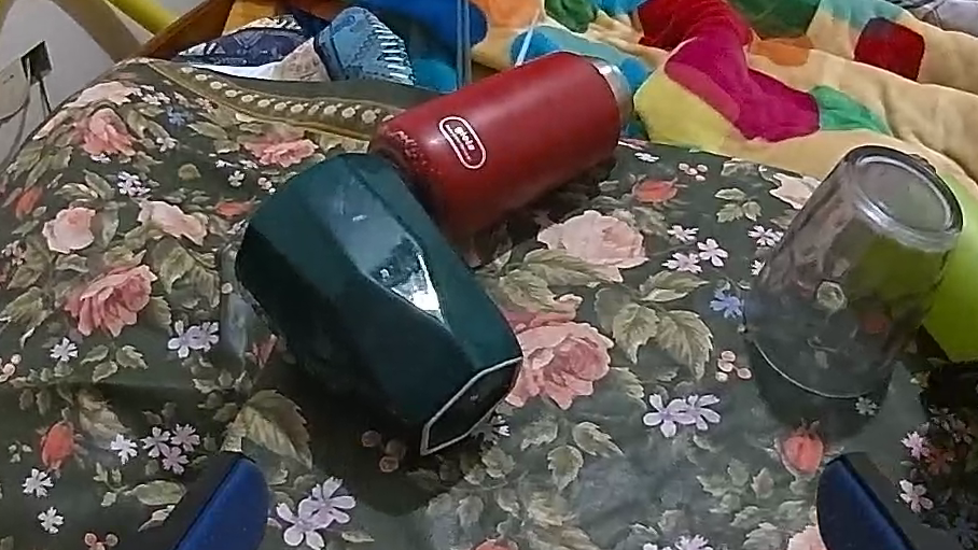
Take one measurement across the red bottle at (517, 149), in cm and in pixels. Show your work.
Physical size: about 5.7 cm
Edges: (477, 81), (545, 194)
Apparent size = sqrt((545 - 477)^2 + (194 - 81)^2) = 132 px
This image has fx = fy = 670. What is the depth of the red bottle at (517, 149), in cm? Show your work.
Distance from the camera = focal length * physical size / apparent size = 670 * 5.7 / 132 = 28.9 cm
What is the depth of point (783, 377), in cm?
25.5
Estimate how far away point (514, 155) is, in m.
0.27
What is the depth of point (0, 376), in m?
0.24
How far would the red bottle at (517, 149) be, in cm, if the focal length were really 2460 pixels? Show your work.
Distance from the camera = focal length * physical size / apparent size = 2460 * 5.7 / 132 = 106.2 cm
